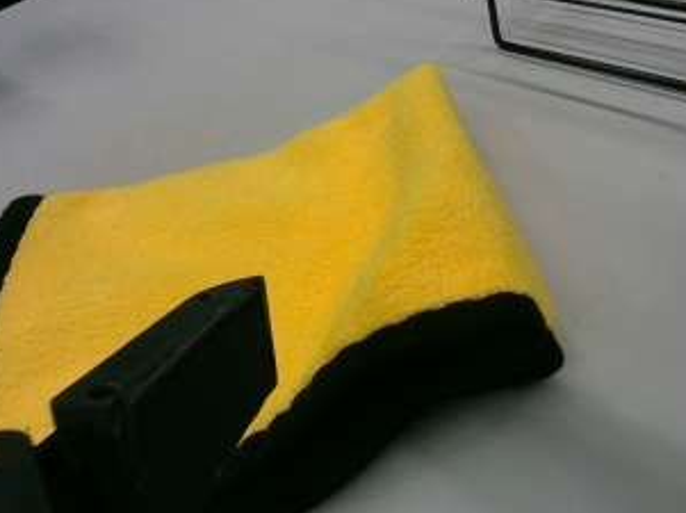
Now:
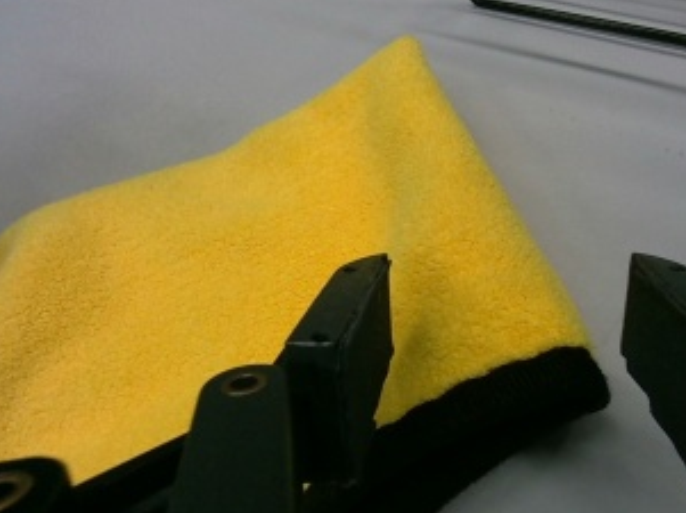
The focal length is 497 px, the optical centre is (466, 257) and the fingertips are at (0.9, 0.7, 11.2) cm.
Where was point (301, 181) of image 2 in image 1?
[329, 176]
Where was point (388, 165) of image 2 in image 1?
[401, 163]
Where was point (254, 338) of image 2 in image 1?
[273, 295]
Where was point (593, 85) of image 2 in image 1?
[594, 117]
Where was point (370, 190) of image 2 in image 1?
[384, 184]
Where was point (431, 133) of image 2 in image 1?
[434, 133]
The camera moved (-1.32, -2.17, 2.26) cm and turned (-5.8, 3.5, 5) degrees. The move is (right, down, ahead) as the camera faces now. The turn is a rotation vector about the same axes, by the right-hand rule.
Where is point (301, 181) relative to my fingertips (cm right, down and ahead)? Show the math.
Same point in image 1: (329, 176)
Lens distortion: small
Corrected for the turn = (329, 176) rotated by (5.8, -3.5, -5) degrees = (283, 135)
Disparity in y = 135 - 181 = -46 px
Pixels from centre = 135 - 257 = -122 px
Depth = (focal length * move down - pixels from centre * move ahead) / disparity = (497 * (-2.17) - (-122) * 2.26) / (-46) = (-1078.49 - (-275.72)) / (-46) = -802.77 / (-46) = 17.5 cm
Right of the camera = (x - centre x) * depth / focal length = (301 - 466) * 17.5 / 497 = -5.8 cm
Down from the camera = (y - centre y) * depth / focal length = (181 - 257) * 17.5 / 497 = -2.7 cm
From the fingertips = (right, down, depth) - fingertips = (-5.8, -2.7, 17.5) - (0.9, 0.7, 11.2) = (-6.7, -3.4, 6.3) cm
Is that point where the fingertips would close? no
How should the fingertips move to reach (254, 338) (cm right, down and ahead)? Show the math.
Same point in image 1: (273, 295)
Lens distortion: small
Corrected for the turn = (273, 295) rotated by (5.8, -3.5, -5) degrees = (240, 263)
Disparity in y = 263 - 338 = -75 px
Pixels from centre = 263 - 257 = 6 px
Depth = (focal length * move down - pixels from centre * move ahead) / disparity = (497 * (-2.17) - 6 * 2.26) / (-75) = (-1078.49 - 13.56) / (-75) = -1092.05 / (-75) = 14.6 cm
Right of the camera = (x - centre x) * depth / focal length = (254 - 466) * 14.6 / 497 = -6.2 cm
Down from the camera = (y - centre y) * depth / focal length = (338 - 257) * 14.6 / 497 = 2.4 cm
From the fingertips = (right, down, depth) - fingertips = (-6.2, 2.4, 14.6) - (0.9, 0.7, 11.2) = (-7.1, 1.7, 3.4) cm
Is that point where the fingertips would close? no
